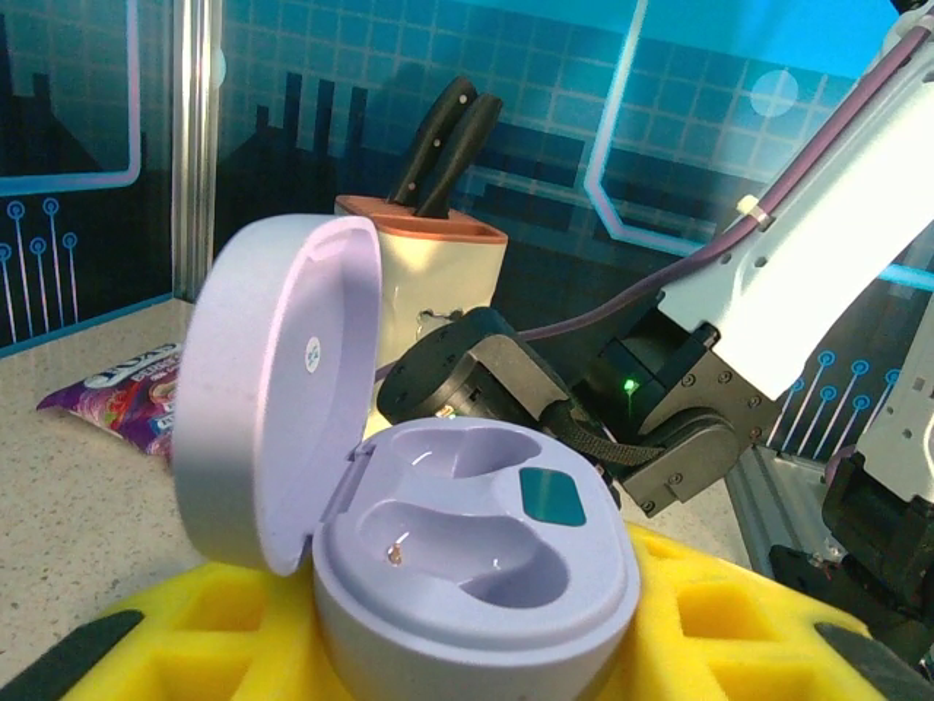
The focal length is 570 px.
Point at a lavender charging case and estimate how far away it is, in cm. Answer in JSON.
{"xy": [464, 541], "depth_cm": 6.8}
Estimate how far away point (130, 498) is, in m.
0.402
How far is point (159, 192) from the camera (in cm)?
71.6
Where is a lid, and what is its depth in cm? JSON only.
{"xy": [270, 336], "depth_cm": 4.8}
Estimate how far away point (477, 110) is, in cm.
50.3
